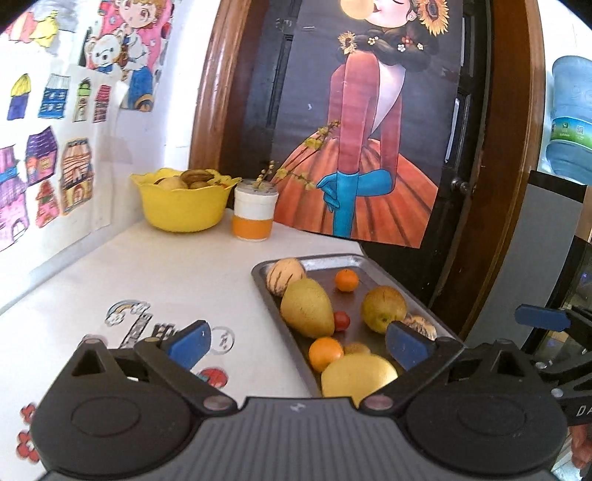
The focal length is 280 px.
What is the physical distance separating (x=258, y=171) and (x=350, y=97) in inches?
14.45

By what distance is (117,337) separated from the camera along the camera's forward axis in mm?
220

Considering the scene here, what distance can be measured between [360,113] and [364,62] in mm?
176

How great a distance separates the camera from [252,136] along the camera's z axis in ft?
2.485

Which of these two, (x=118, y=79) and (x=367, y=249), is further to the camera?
(x=367, y=249)

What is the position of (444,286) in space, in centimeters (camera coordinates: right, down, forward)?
(56.6, 11.6, 95.0)

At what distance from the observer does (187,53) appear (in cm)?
47.0

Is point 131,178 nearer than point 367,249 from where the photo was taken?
Yes

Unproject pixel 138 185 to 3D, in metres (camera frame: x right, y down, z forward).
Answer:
(-0.277, -0.124, 0.408)

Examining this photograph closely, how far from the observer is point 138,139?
1.433ft

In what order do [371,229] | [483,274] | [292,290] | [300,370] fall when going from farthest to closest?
[371,229] → [483,274] → [292,290] → [300,370]

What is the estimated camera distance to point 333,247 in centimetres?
55.9

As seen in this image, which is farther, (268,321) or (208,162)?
(208,162)

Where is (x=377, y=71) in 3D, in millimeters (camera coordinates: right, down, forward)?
(247, -575, 690)

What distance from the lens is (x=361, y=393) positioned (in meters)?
0.175

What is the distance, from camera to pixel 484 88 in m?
0.707

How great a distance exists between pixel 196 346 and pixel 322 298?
176 millimetres

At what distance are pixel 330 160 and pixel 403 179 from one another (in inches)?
10.18

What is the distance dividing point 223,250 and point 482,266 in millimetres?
777

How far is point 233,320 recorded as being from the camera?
0.953ft

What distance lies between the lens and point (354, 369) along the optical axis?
0.612 feet

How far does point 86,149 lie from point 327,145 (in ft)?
2.164

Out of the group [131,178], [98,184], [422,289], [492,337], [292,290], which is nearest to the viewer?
[292,290]
